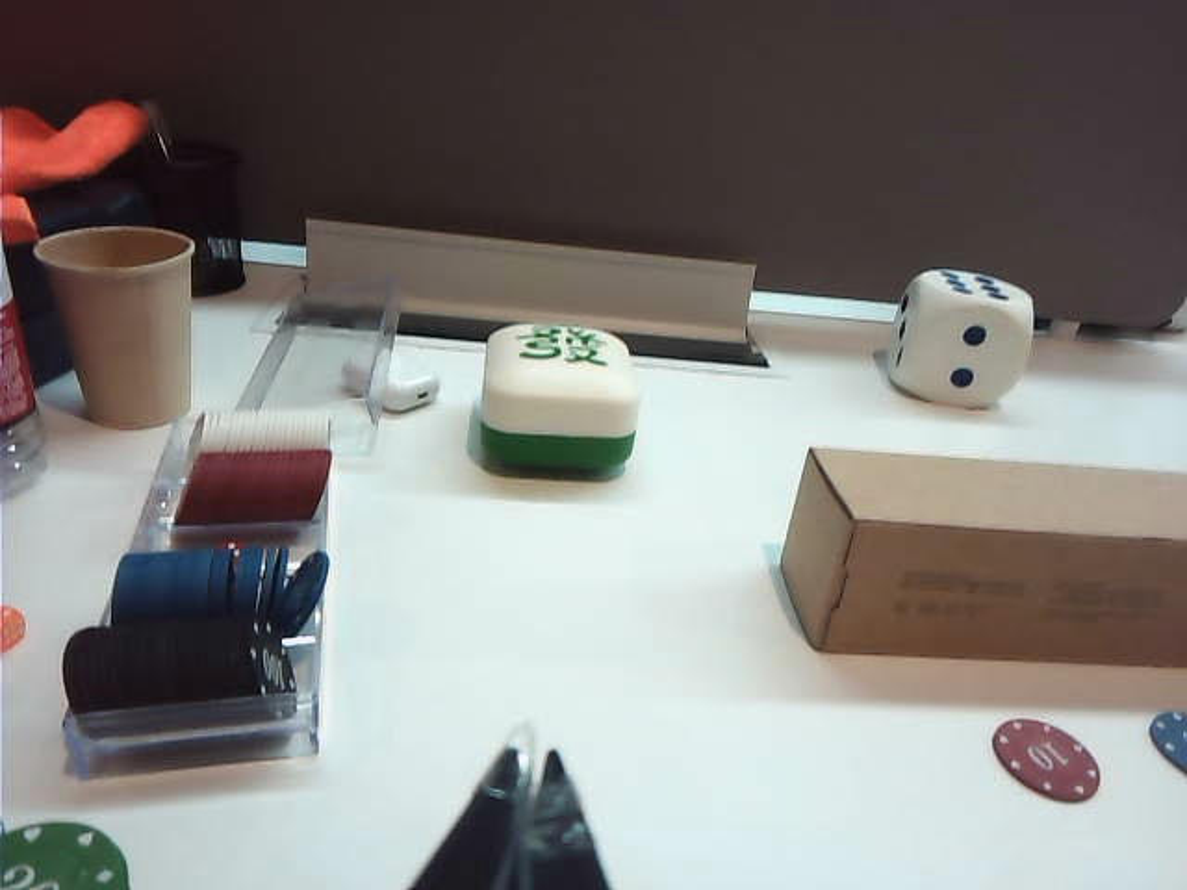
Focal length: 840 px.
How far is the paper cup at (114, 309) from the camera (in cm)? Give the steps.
Physical size ~ 11.0 cm
Edges: (114, 227), (114, 427)
Apparent size = 427 - 227 = 200 px
Depth = focal length * physical size / apparent size = 840 * 11.0 / 200 = 46.2 cm
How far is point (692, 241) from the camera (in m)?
0.731
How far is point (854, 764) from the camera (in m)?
0.313
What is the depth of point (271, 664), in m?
0.285
